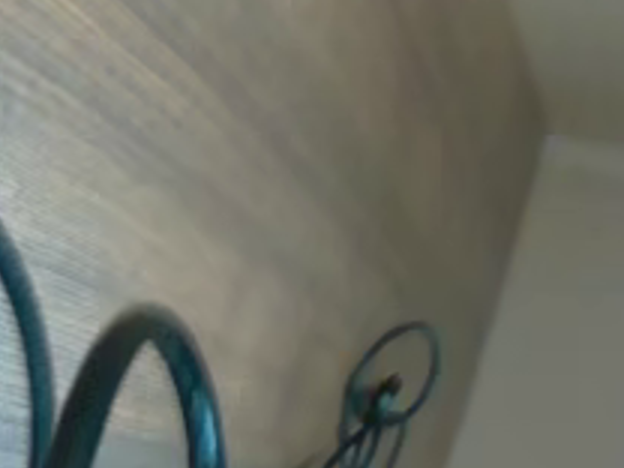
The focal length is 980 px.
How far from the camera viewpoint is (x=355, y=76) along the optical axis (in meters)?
0.566

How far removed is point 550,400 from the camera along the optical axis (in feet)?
3.276

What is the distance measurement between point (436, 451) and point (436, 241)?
25.1cm

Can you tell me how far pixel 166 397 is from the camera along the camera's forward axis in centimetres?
44.3

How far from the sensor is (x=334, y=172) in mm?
569

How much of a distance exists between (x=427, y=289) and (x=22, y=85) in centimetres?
52.0

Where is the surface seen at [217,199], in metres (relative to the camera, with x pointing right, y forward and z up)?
(-0.045, 0.450, 0.016)

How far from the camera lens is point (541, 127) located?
1010 millimetres

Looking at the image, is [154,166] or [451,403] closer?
[154,166]

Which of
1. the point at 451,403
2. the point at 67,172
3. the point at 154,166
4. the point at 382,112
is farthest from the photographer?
the point at 451,403

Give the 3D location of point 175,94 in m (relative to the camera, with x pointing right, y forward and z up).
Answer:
(-0.057, 0.400, 0.057)

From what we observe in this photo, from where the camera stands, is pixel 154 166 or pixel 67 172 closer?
pixel 67 172

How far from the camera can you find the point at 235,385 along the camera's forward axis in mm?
509

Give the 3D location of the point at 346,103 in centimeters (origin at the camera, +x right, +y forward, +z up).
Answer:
(1.6, 56.1, 7.2)

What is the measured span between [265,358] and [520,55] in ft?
1.465

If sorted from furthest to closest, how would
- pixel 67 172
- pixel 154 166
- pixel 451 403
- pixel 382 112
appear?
pixel 451 403
pixel 382 112
pixel 154 166
pixel 67 172

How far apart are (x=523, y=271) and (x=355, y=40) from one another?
536 millimetres

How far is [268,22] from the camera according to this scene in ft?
1.512

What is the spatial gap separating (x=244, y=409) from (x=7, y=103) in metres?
0.266

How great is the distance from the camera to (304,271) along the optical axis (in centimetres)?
56.0

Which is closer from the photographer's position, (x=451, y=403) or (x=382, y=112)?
(x=382, y=112)

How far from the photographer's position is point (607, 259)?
102.5cm

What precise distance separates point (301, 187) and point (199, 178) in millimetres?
109
